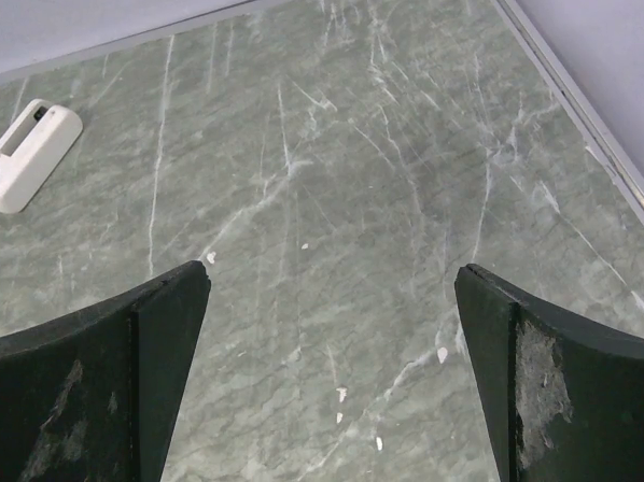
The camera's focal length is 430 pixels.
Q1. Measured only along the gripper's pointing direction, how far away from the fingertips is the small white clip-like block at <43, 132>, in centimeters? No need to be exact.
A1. 21

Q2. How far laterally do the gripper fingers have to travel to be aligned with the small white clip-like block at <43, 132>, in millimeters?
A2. left by 260

